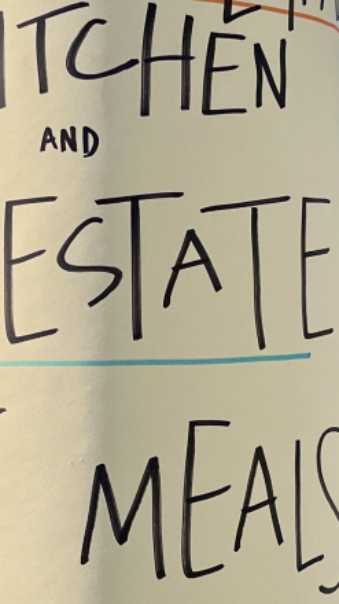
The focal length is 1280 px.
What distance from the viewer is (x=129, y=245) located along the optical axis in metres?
1.48

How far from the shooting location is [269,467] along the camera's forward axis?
154cm

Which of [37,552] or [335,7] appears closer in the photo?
[37,552]

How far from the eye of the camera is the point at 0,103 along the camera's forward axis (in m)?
1.50

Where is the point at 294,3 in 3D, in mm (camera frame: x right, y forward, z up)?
(157, 1632, 376)

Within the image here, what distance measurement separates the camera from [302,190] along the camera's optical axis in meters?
1.60

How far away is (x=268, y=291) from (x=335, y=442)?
0.23 metres

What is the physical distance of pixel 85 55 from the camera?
149 cm

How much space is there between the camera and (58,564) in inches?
57.6

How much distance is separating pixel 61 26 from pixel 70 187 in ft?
0.62

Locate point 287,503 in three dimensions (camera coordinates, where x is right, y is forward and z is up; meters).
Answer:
(0.14, 1.56, -0.25)

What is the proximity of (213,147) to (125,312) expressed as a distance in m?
0.23

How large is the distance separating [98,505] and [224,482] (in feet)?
0.51

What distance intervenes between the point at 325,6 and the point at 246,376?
522mm

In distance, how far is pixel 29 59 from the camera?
150 centimetres

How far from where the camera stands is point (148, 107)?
150 cm

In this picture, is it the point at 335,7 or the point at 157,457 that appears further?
the point at 335,7

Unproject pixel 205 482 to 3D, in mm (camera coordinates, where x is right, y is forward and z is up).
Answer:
(42, 1495, -211)

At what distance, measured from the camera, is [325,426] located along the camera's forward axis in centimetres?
162

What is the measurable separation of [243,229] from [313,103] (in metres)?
0.22

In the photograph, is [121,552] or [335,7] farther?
[335,7]
